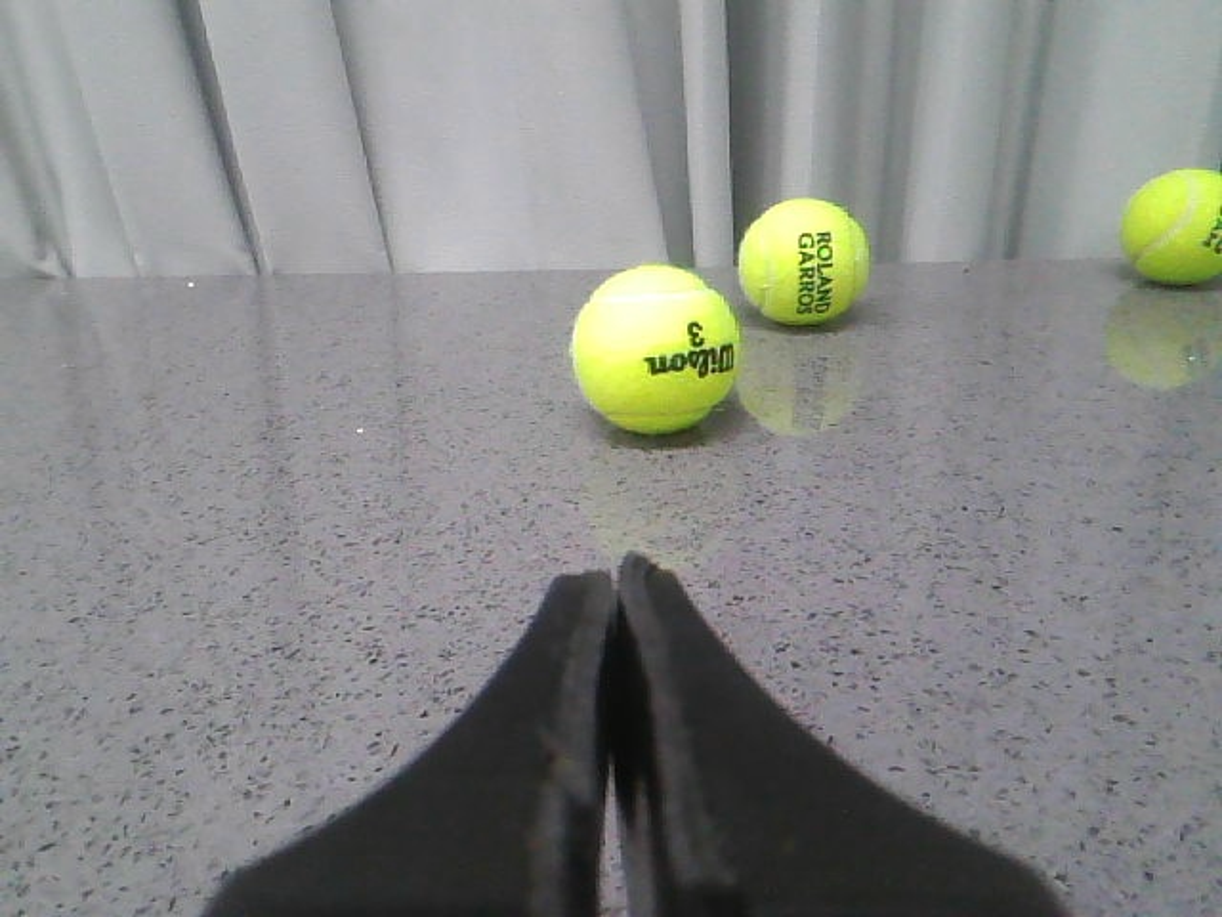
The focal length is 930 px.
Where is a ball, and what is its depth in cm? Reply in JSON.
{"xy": [1173, 214], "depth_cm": 51.9}
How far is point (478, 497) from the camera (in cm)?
34.3
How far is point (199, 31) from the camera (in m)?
0.614
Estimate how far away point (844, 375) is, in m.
0.440
